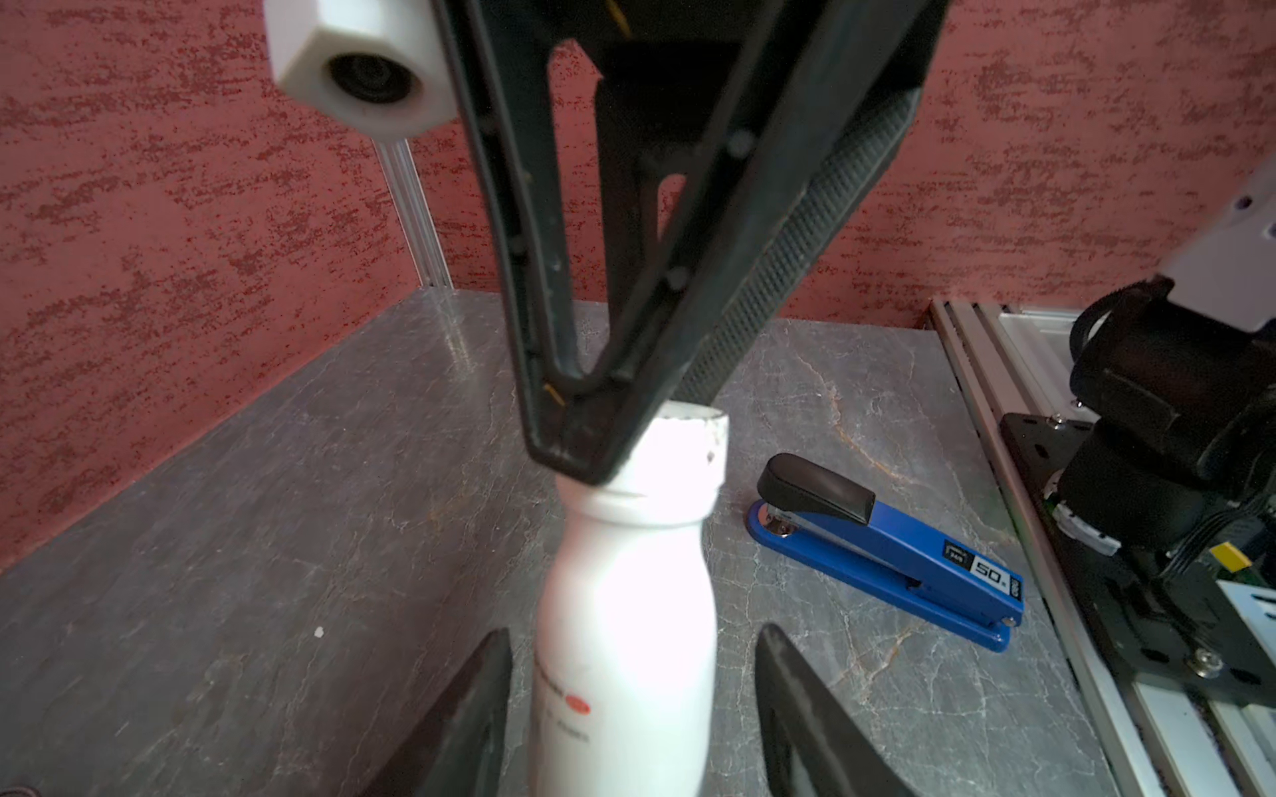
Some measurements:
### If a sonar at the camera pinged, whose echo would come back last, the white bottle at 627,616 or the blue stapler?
the blue stapler

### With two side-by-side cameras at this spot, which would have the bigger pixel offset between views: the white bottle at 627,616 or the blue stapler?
the white bottle

